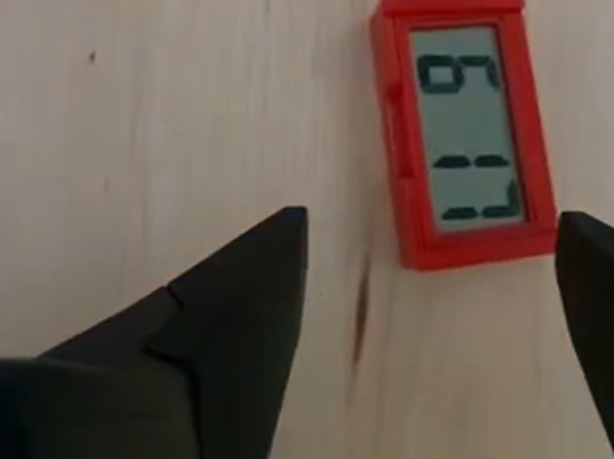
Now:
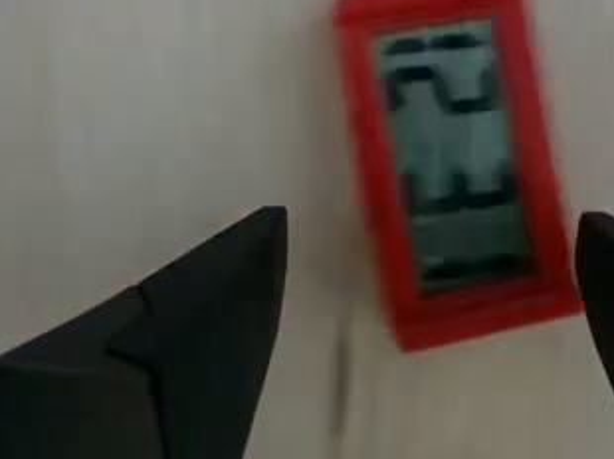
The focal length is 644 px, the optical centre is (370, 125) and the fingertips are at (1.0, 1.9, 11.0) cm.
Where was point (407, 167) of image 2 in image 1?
[430, 131]
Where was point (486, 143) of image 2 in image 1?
[489, 119]
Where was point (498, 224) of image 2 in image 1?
[496, 180]
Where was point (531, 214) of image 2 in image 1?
[522, 175]
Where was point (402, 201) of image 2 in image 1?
[426, 156]
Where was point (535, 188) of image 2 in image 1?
[526, 156]
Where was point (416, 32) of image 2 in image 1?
[442, 30]
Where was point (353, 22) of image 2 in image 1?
[395, 17]
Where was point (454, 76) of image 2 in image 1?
[469, 66]
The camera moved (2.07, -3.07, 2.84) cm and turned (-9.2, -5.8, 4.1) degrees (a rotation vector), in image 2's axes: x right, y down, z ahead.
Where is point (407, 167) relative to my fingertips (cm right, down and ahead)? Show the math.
Same point in image 1: (430, 131)
Lens distortion: small
Without the rotation = (430, 131) rotated by (9.2, 5.8, -4.1) degrees = (494, 19)
Disparity in y = 19 − 167 = -148 px
Pixels from centre = 19 − 125 = -106 px
Depth = (focal length × move down − pixels from centre × move ahead) / disparity = (644 × (-3.07) − (-106) × 2.84) / (-148) = (-1977.08 − (-301.04)) / (-148) = -1676.04 / (-148) = 11.3 cm
Right of the camera = (x − centre x) × depth / focal length = (407 − 370) × 11.3 / 644 = 0.6 cm
Down from the camera = (y − centre y) × depth / focal length = (167 − 125) × 11.3 / 644 = 0.7 cm
Offset = (right, down, depth) − fingertips = (0.6, 0.7, 11.3) − (1.0, 1.9, 11.0) = (-0.4, -1.2, 0.3) cm
Between the fingers? maybe
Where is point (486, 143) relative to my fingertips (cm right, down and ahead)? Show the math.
Same point in image 1: (489, 119)
Lens distortion: small
Without the rotation = (489, 119) rotated by (9.2, 5.8, -4.1) degrees = (556, 2)
Disparity in y = 2 − 143 = -141 px
Pixels from centre = 2 − 125 = -123 px
Depth = (focal length × move down − pixels from centre × move ahead) / disparity = (644 × (-3.07) − (-123) × 2.84) / (-141) = (-1977.08 − (-349.32)) / (-141) = -1627.76 / (-141) = 11.5 cm
Right of the camera = (x − centre x) × depth / focal length = (486 − 370) × 11.5 / 644 = 2.1 cm
Down from the camera = (y − centre y) × depth / focal length = (143 − 125) × 11.5 / 644 = 0.3 cm
Offset = (right, down, depth) − fingertips = (2.1, 0.3, 11.5) − (1.0, 1.9, 11.0) = (1.1, -1.6, 0.5) cm
Between the fingers? maybe
